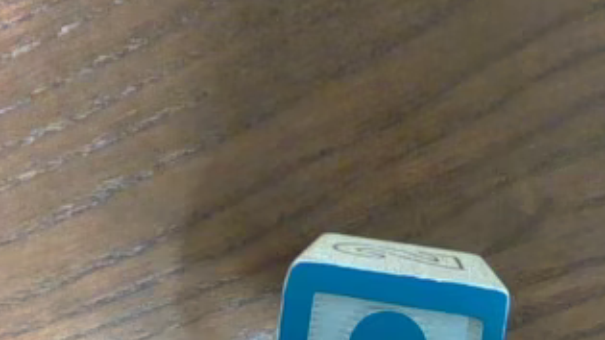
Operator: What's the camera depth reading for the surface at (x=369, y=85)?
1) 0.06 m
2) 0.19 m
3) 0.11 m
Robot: 3)
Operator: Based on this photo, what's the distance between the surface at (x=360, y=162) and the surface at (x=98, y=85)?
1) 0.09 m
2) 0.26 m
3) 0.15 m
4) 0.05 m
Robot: 4)
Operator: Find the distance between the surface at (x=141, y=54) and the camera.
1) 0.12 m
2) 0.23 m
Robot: 1)
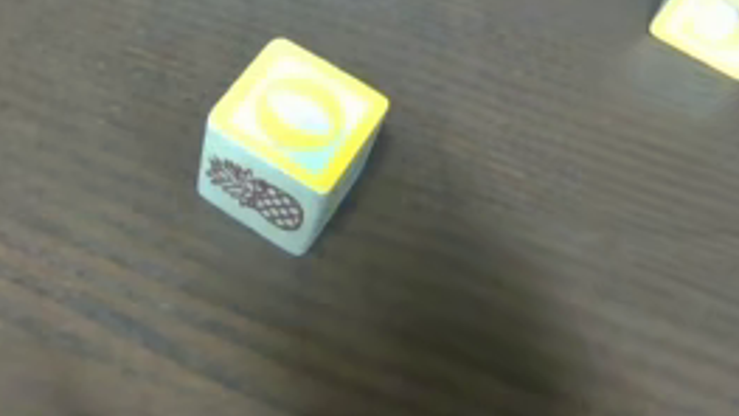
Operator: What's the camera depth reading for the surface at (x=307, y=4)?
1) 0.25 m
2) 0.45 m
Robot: 1)
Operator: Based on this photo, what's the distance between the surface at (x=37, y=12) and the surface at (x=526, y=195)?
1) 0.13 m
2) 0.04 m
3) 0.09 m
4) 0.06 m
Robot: 1)
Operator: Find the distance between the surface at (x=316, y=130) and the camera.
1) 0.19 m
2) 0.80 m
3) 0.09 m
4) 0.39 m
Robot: 1)
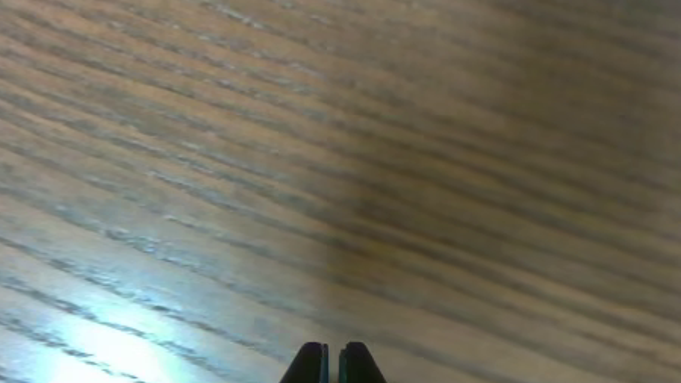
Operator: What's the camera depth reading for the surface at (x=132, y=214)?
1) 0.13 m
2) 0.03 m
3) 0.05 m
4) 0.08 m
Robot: 1)
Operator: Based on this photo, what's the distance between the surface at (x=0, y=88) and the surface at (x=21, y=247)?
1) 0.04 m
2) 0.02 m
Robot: 1)
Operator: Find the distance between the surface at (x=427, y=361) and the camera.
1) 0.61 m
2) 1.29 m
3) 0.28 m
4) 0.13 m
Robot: 4)
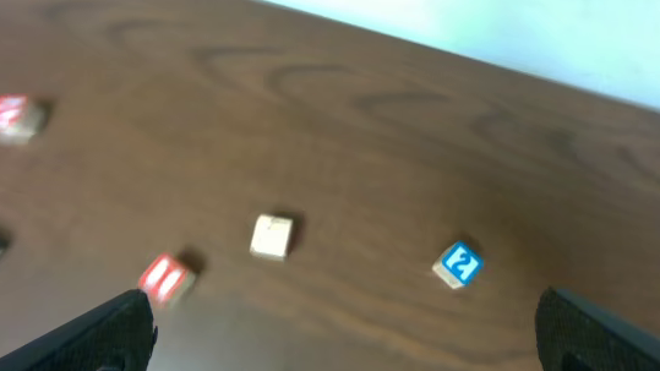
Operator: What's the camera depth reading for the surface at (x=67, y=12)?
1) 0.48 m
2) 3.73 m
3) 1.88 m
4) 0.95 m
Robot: 1)
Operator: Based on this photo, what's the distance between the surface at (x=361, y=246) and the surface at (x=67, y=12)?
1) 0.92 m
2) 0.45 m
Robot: 2)
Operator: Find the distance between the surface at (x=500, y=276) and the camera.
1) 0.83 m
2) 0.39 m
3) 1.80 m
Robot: 2)
